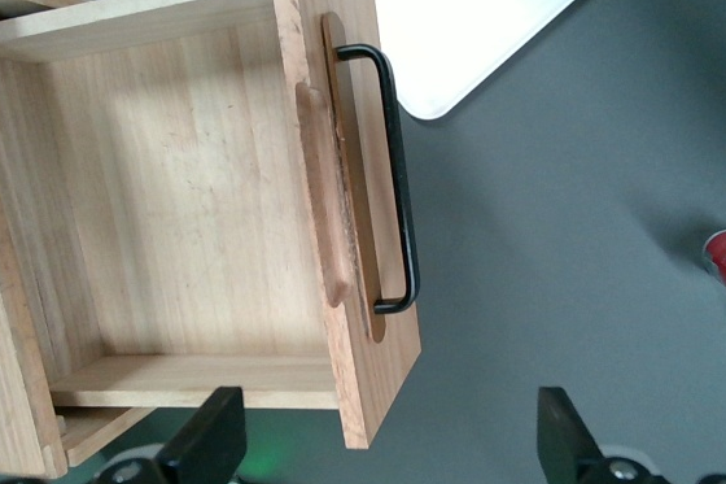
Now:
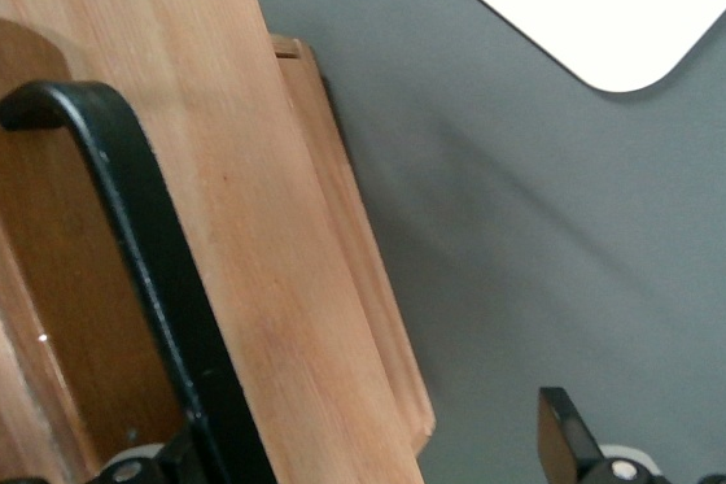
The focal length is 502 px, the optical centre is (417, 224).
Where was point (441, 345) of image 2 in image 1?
hidden
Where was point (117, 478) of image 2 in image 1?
on the gripper
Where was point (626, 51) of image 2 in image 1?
[425, 99]
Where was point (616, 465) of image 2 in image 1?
on the gripper
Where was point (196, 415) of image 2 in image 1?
on the gripper
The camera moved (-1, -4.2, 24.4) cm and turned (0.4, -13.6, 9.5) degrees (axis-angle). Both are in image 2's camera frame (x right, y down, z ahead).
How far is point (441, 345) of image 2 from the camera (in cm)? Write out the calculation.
Match in image 1: hidden, so can't triangulate
Depth by eye: about 41.8 cm
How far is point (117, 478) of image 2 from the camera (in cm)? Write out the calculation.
Match in image 1: it moves with the camera, so can't triangulate
Depth by eye: about 9.5 cm
